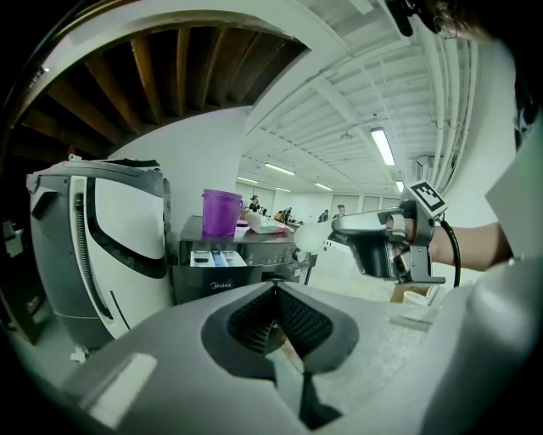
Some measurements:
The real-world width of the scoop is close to 2 inches.
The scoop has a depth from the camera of 7 inches.
